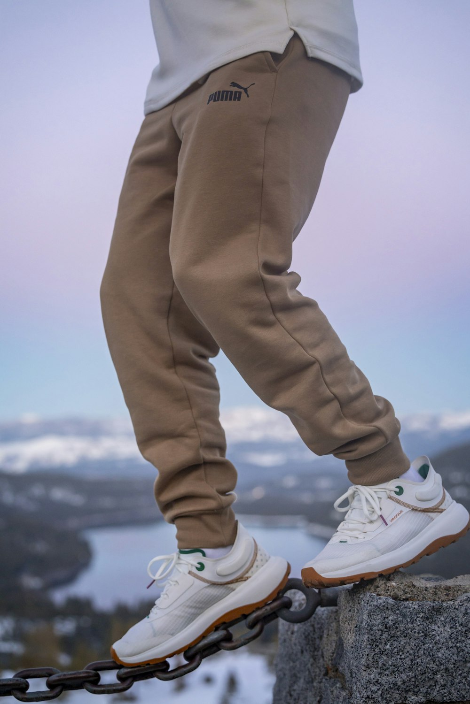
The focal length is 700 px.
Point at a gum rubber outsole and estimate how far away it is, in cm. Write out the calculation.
Location: (211, 627)
Edge pixels: (126, 667), (288, 578)
Span in the image = √((288 - 126)² + (667 - 578)²) = 185 px
Physical span ≈ 28.7 cm
Depth = focal length × physical span / span in the image = 700 × 28.7 / 185 = 108.6 cm
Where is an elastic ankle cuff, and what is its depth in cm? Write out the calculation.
Location: (379, 464)
Edge pixels: (347, 477), (406, 455)
Span in the image = √((406 - 347)² + (477 - 455)²) = 63 px
Physical span ≈ 9.3 cm
Depth = focal length × physical span / span in the image = 700 × 9.3 / 63 = 103.3 cm
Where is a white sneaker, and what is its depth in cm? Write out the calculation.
Location: (201, 598)
Edge pixels: (112, 656), (282, 557)
Span in the image = √((282 - 112)² + (656 - 557)²) = 197 px
Physical span ≈ 30.4 cm
Depth = focal length × physical span / span in the image = 700 × 30.4 / 197 = 108.0 cm
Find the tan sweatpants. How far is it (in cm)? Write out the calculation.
Location: (234, 284)
Edge pixels: (231, 62), (231, 540)
Span in the image = 540 - 62 = 478 px
Physical span ≈ 68.6 cm
Depth = focal length × physical span / span in the image = 700 × 68.6 / 478 = 100.5 cm
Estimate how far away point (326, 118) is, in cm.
105.6
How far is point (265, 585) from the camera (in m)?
1.11
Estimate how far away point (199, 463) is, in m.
1.11
